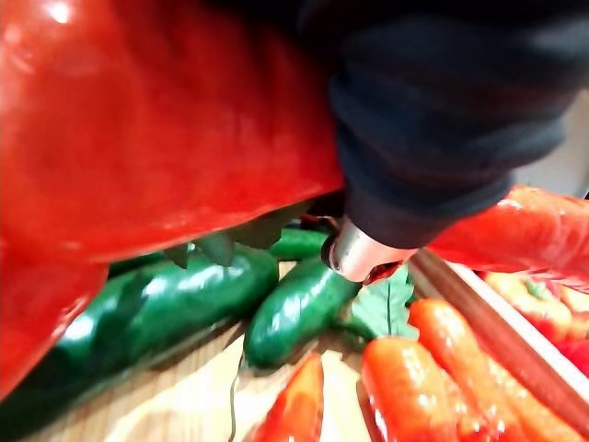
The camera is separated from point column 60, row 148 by 5 cm.
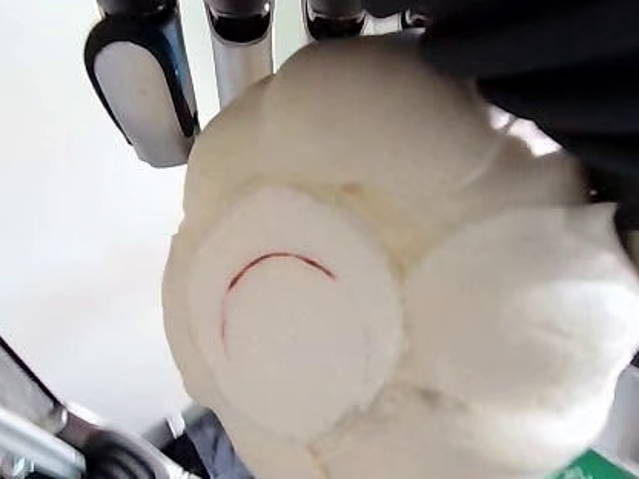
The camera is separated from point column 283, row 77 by 8 cm.
